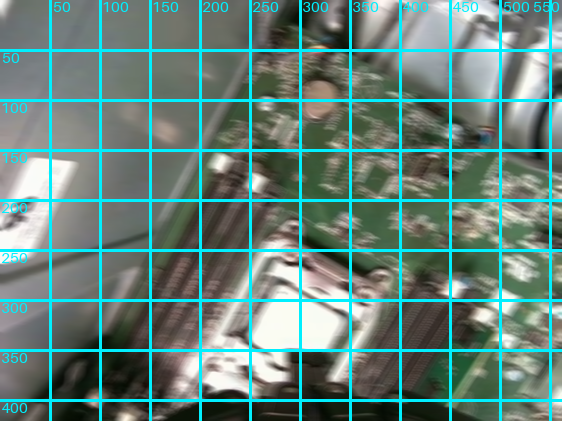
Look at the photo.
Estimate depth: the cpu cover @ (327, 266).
Approximately 0.189 metres
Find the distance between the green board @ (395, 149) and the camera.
Approximately 0.189 metres
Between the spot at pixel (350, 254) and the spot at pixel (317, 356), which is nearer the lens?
The spot at pixel (317, 356)
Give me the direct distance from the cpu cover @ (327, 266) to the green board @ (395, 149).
Approximately 0.074 metres
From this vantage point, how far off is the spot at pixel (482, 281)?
Approximately 0.192 metres
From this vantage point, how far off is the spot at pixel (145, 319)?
Approximately 0.200 metres
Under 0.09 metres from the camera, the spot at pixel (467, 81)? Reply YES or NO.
NO
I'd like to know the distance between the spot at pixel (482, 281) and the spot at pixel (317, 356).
Approximately 0.112 metres
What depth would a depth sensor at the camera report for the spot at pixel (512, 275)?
Approximately 0.191 metres
